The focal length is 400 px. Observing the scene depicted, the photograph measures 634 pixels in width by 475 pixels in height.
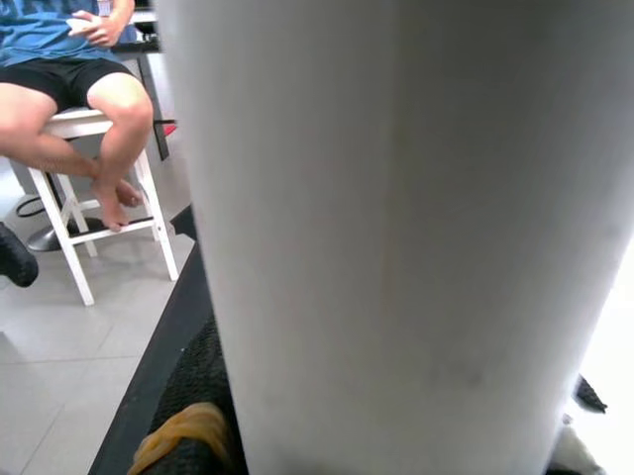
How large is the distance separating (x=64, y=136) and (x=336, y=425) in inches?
52.02

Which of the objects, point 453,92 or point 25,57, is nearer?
point 453,92

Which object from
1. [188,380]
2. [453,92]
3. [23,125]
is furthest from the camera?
[23,125]

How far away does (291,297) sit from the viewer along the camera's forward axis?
0.160 ft

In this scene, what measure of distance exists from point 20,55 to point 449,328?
1392mm

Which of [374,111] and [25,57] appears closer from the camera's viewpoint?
[374,111]

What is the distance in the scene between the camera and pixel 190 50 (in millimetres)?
43

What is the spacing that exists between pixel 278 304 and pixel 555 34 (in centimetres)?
3.9

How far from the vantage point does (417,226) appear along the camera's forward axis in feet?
0.138

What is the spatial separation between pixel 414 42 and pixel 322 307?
0.030 meters

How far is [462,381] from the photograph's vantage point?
0.051m

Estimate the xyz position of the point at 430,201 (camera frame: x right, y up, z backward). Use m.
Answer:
(0.012, 0.003, -0.041)

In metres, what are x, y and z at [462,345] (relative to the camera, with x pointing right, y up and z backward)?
(0.018, -0.014, -0.049)

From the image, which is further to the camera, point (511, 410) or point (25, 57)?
point (25, 57)

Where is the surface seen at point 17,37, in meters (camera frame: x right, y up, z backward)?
(-0.791, 0.520, -1.059)

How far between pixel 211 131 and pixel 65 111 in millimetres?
1309

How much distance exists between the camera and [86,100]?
1112 mm

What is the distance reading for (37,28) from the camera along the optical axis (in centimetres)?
106.8

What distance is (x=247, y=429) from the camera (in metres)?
0.062

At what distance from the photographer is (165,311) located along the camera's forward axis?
0.321 meters

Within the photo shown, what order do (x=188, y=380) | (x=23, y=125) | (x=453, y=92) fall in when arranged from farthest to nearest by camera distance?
(x=23, y=125), (x=188, y=380), (x=453, y=92)

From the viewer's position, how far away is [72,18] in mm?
1067
